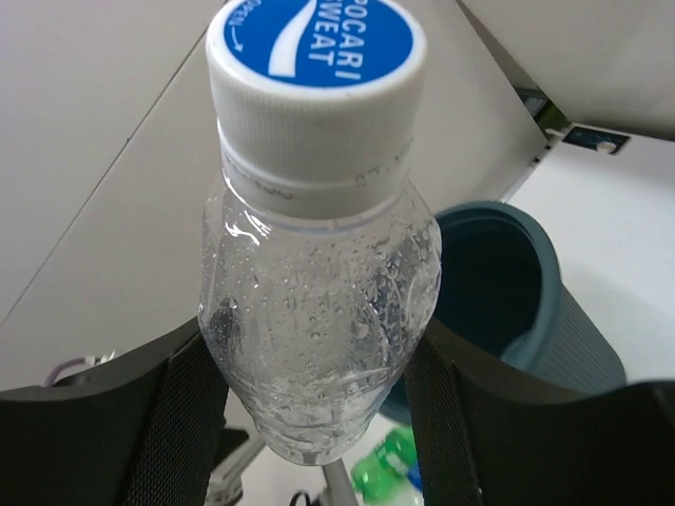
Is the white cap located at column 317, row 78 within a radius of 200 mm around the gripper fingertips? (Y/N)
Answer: Y.
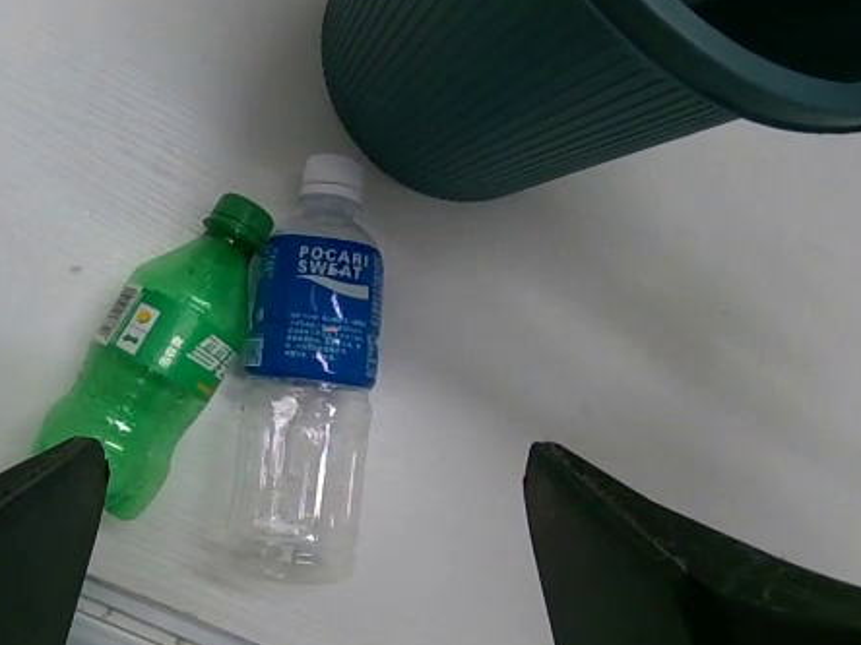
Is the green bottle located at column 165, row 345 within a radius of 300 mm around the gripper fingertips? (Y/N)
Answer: Y.
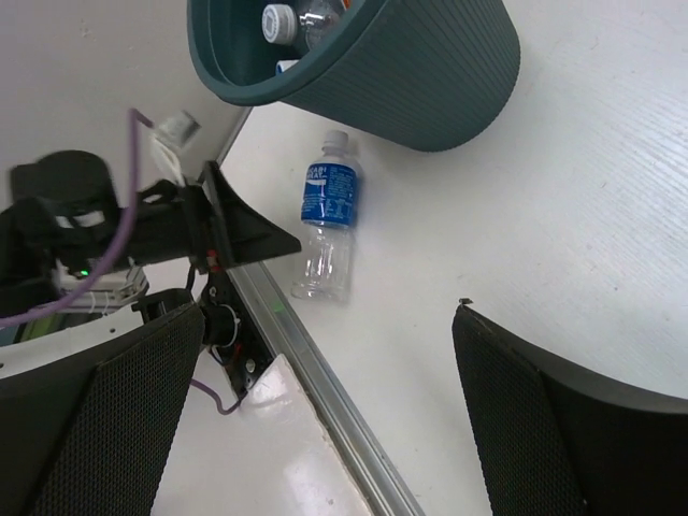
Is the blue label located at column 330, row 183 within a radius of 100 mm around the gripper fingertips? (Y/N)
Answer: N.
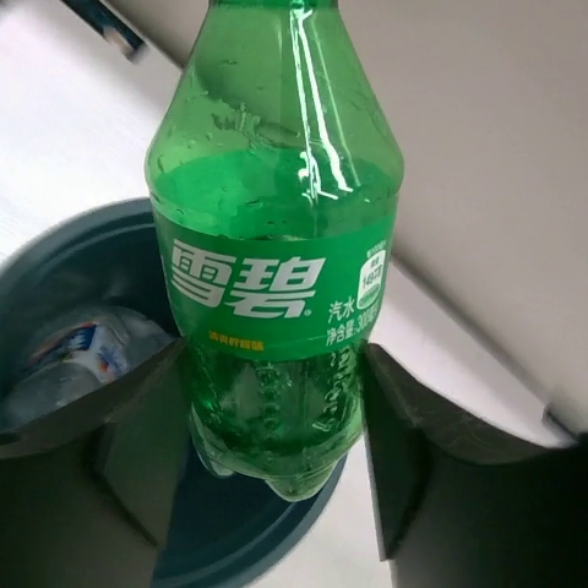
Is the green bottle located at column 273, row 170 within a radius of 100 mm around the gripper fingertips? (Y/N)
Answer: Y.
